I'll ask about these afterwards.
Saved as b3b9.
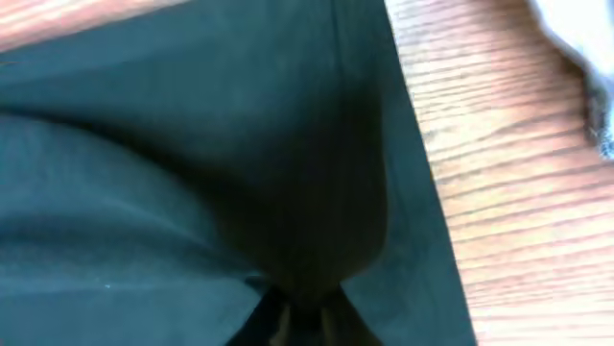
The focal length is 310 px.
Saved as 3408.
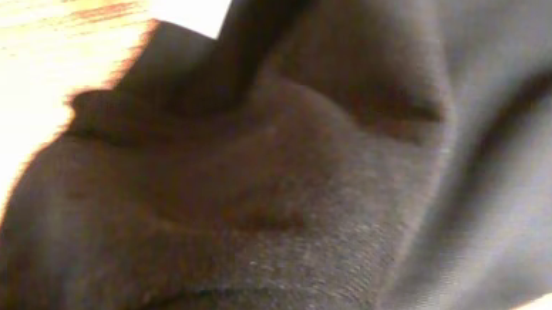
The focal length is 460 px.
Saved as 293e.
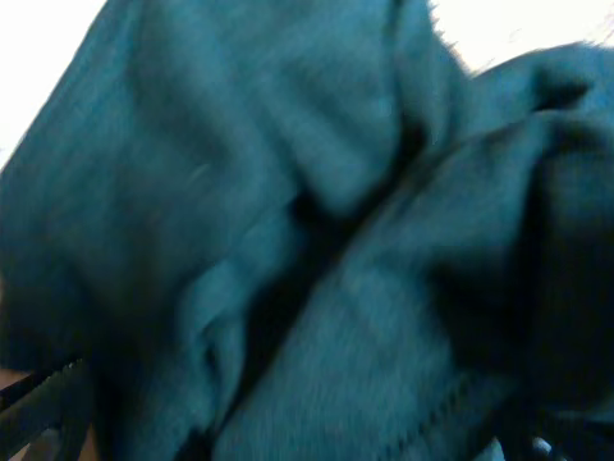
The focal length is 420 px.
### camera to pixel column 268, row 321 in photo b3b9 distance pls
0.062 m.

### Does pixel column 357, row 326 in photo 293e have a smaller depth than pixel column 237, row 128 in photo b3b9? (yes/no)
Yes.

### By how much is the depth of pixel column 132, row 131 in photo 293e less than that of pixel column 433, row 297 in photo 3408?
0.231 m.

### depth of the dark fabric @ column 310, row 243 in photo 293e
0.119 m.

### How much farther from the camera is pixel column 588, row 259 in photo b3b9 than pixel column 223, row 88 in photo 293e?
0.067 m.

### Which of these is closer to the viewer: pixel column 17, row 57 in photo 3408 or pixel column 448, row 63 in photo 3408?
Pixel column 17, row 57 in photo 3408.

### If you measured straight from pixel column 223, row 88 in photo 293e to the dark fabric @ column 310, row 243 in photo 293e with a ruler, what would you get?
0.049 m.

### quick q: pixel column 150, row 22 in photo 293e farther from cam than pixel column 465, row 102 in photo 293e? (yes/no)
No.

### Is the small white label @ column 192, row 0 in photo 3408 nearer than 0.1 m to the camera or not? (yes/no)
No.

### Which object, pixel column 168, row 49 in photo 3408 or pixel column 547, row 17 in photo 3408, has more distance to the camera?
Pixel column 547, row 17 in photo 3408.

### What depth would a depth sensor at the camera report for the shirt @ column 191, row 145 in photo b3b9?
0.173 m.

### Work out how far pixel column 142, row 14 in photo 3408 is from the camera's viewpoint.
0.234 m.

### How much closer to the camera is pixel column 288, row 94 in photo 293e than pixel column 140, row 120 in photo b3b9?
0.051 m.

